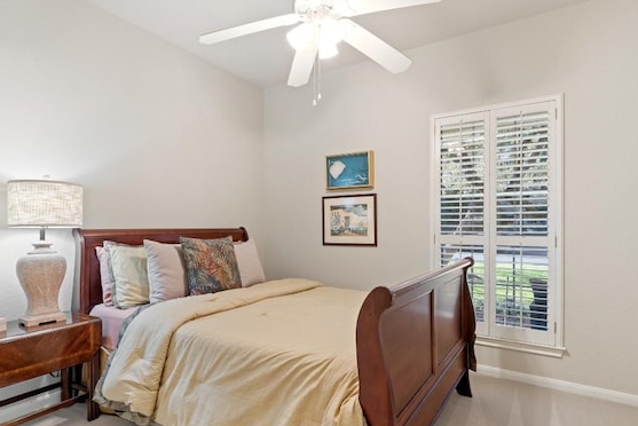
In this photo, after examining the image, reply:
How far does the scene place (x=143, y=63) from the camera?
314cm

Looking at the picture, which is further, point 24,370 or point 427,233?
point 427,233

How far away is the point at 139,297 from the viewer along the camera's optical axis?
2.57m

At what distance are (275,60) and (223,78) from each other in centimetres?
64

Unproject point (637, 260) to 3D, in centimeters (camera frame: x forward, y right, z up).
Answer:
(255, 216, -32)

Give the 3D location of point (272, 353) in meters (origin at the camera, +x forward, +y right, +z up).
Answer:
(1.67, -0.21, -0.63)

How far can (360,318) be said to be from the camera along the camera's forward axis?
1.40 meters

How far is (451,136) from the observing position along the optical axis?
3.24 m

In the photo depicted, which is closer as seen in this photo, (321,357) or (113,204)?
(321,357)

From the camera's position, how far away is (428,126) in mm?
3349

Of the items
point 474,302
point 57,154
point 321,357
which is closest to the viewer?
point 321,357

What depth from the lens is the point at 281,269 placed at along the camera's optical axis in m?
4.23

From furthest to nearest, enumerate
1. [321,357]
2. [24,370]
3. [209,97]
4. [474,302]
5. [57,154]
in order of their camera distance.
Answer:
[209,97] > [474,302] > [57,154] > [24,370] > [321,357]

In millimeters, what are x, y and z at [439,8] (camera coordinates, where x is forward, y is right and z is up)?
(2796, 892, 1518)

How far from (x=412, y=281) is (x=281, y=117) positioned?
10.1 ft

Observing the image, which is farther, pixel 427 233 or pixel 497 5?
pixel 427 233

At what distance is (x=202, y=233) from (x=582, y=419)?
3204mm

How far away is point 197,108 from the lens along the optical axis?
3.63 m

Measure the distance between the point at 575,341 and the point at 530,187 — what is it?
3.87 feet

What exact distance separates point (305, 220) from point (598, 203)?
256 cm

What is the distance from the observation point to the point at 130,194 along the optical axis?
3.04m

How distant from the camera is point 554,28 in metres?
2.84

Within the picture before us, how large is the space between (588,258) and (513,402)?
1.16 metres
